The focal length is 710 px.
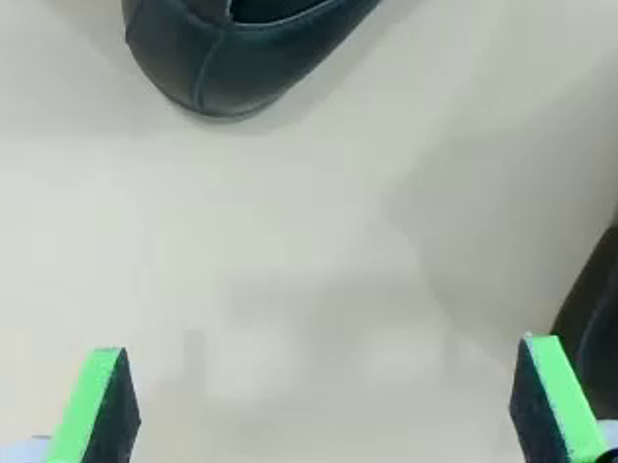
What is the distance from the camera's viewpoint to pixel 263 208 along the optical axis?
0.857 feet

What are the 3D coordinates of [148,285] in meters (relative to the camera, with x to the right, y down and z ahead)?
(-0.058, 0.020, 0.253)

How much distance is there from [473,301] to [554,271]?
3.7 cm

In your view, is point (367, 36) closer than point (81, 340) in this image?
No

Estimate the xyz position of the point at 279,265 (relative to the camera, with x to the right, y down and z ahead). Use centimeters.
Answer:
(-1.1, 1.3, 26.1)

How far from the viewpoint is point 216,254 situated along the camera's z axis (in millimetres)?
258

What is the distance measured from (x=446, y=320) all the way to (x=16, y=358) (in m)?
0.16

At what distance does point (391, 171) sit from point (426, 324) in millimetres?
60

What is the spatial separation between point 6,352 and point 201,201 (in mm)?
92

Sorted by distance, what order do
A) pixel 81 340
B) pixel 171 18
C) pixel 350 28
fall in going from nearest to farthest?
pixel 171 18, pixel 350 28, pixel 81 340

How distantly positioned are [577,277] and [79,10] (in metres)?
0.23

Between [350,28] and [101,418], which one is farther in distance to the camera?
[350,28]

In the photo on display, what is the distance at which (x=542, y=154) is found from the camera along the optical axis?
27.9 centimetres

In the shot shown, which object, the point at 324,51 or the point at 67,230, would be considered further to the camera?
the point at 67,230

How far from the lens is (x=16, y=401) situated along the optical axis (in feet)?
0.80

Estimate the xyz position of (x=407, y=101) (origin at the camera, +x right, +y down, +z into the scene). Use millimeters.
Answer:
(38, -50, 272)

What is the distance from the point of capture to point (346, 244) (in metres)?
0.27

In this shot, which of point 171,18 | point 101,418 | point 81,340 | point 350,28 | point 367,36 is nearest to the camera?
point 101,418

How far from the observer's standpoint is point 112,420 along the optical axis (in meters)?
0.13

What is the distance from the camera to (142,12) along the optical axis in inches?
7.43

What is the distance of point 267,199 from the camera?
26.1 centimetres

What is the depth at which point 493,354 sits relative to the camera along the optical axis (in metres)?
0.27

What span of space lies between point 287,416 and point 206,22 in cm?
14.8
